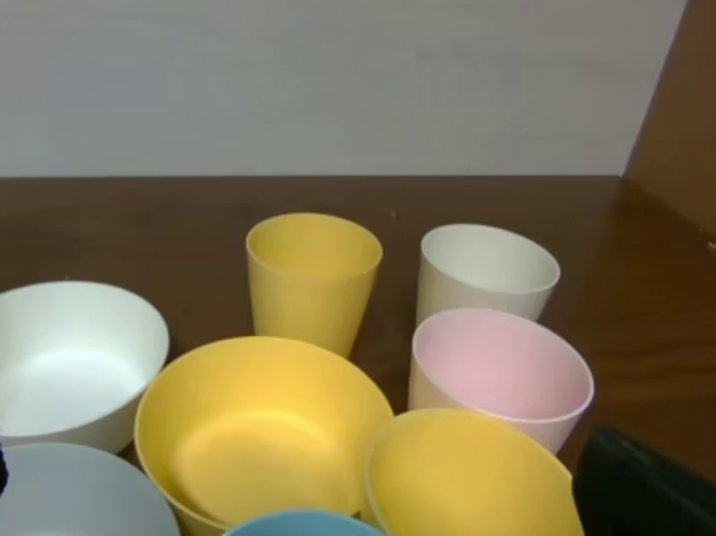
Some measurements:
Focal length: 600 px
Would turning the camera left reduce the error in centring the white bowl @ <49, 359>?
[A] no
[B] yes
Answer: B
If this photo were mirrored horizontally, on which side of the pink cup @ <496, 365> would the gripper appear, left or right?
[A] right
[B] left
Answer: A
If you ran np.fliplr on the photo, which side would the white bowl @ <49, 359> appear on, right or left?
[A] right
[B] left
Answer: A
